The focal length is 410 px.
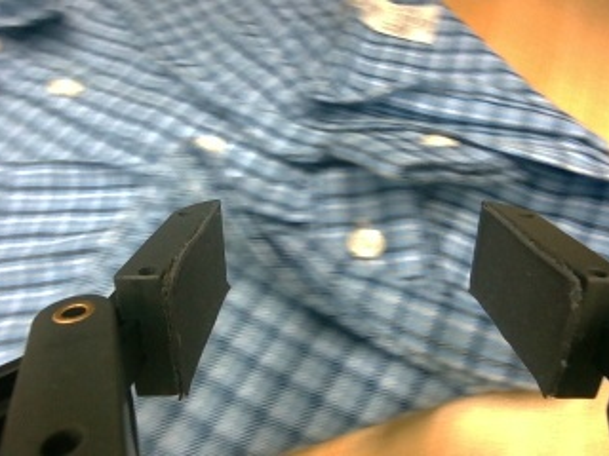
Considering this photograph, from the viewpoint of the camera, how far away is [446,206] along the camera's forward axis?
0.157 m

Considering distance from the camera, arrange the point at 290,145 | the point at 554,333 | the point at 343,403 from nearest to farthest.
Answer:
the point at 554,333
the point at 343,403
the point at 290,145

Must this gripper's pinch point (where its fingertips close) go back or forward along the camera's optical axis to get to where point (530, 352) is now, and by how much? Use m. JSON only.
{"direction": "back", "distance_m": 0.031}

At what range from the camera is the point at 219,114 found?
0.616ft

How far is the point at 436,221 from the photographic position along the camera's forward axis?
15.5 cm

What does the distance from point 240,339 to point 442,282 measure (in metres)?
0.072

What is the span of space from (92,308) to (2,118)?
17.9 cm

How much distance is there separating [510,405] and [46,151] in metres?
0.210

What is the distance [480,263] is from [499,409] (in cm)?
5.3

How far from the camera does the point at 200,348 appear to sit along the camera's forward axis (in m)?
0.088

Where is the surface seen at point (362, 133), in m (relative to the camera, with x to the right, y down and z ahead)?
(0.024, -0.039, 0.168)

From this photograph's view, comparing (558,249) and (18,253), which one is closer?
(558,249)

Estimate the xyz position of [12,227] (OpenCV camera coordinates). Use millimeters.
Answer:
(-117, 0, 168)

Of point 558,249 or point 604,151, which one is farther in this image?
point 604,151

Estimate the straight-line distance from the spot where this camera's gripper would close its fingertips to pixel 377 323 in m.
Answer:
0.037

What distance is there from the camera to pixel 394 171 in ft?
0.516

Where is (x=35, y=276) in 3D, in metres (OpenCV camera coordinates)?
(-0.101, 0.018, 0.157)

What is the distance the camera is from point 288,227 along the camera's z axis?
0.519ft

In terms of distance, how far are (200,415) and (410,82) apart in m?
0.159

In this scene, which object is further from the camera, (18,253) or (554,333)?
(18,253)

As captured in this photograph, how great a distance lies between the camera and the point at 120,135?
18.6cm

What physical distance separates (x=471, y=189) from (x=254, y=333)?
3.84 inches

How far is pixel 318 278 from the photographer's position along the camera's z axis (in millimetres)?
148

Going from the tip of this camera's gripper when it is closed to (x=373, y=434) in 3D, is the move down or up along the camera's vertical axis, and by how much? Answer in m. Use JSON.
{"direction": "down", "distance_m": 0.055}

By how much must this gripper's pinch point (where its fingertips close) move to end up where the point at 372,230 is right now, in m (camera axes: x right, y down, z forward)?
(0.013, -0.006, 0.041)

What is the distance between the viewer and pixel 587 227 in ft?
0.500

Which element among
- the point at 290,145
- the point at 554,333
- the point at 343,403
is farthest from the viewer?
the point at 290,145
